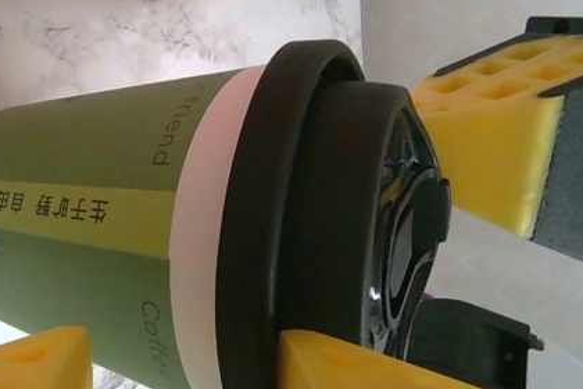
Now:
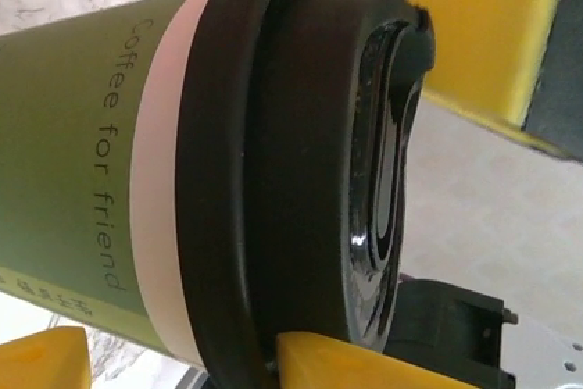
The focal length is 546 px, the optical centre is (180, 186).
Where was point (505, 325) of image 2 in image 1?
[531, 351]
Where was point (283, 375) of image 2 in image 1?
on the gripper
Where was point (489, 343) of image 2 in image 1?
[514, 369]
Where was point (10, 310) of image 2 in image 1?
hidden
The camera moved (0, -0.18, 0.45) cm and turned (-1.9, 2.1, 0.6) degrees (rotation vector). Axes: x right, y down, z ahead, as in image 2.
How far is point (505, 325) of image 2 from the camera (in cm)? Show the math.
Same point in image 1: (531, 351)
Lens distortion: too large to triangulate
Depth ≈ 33.4 cm
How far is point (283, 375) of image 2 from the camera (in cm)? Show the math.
Same point in image 1: it moves with the camera, so can't triangulate
Depth ≈ 8.7 cm
